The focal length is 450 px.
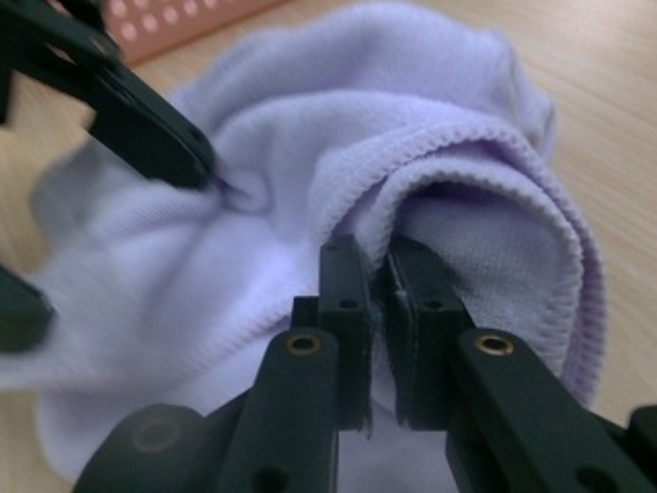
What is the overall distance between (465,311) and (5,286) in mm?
74

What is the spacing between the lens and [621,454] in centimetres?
4.9

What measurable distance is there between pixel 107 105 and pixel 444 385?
106 mm

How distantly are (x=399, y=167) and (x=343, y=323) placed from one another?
0.041 meters

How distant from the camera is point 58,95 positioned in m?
0.291

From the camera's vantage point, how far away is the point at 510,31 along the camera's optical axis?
28.3cm

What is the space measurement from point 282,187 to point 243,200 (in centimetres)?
1.8

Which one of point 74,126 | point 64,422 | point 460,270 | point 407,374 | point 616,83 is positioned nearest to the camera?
point 407,374

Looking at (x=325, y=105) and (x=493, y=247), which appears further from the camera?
(x=325, y=105)

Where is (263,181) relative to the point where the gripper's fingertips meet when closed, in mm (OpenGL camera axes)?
(-33, 32, -47)

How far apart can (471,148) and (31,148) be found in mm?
261

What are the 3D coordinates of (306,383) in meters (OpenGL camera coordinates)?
(-0.003, -0.019, -0.062)

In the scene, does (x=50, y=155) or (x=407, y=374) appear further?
(x=50, y=155)

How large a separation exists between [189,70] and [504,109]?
23.2cm

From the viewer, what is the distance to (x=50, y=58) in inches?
4.30

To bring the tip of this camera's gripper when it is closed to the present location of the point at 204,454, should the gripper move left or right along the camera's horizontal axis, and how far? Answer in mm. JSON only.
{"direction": "left", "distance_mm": 25}

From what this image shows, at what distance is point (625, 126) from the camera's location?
219mm

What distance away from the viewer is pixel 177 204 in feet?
0.450

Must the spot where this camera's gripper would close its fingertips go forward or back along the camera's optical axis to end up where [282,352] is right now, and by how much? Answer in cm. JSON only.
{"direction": "back", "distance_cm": 4.4}

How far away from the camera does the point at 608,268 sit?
0.170m

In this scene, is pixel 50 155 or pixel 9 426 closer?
pixel 9 426

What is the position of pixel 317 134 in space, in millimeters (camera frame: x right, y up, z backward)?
(-3, 34, -137)

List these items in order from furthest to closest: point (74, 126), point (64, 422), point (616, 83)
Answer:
point (74, 126), point (616, 83), point (64, 422)

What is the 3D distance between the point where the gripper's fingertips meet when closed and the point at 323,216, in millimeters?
20

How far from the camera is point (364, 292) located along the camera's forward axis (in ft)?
0.274

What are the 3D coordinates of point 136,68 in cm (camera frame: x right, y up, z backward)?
(-13.1, 12.1, -30.3)

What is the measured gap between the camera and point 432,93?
0.131 meters
